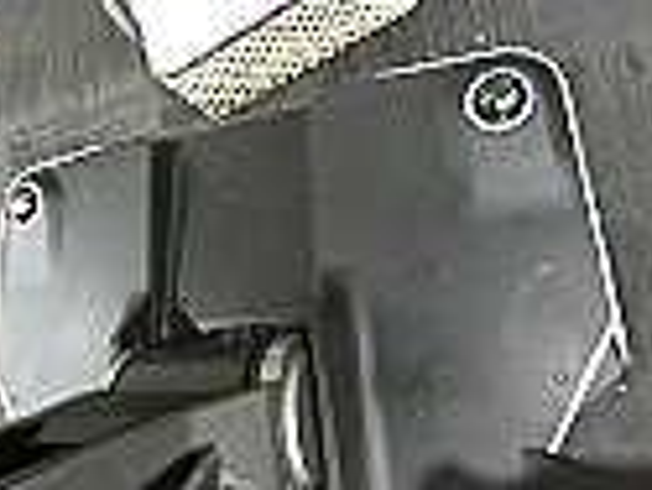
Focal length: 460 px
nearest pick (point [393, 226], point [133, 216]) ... Point [393, 226].
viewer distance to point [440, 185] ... 40.7 centimeters.
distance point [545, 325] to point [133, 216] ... 42.0 centimeters.
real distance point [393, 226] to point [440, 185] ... 5.4 centimeters.
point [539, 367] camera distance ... 35.9 centimeters.
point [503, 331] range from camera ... 37.1 centimeters.
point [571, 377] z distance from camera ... 35.3 centimeters.
